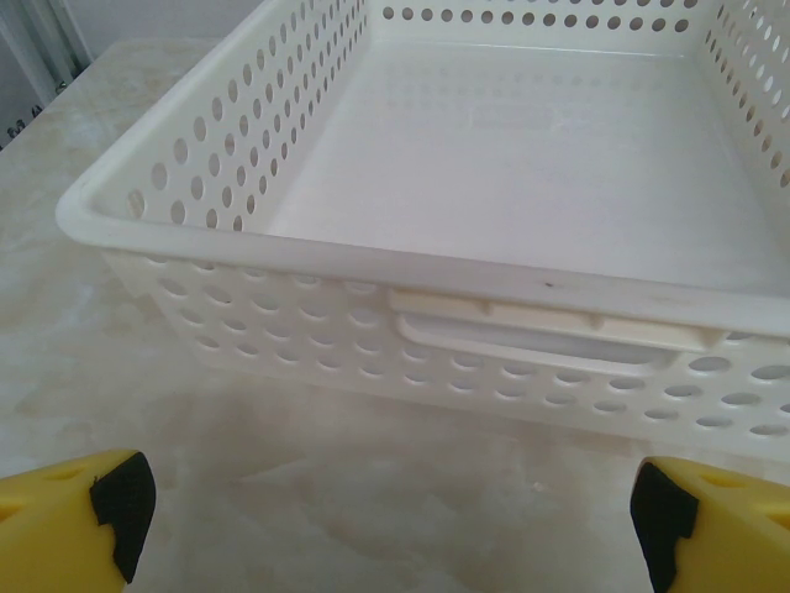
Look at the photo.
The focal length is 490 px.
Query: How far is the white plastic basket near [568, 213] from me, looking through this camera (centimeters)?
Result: 23.8 centimetres
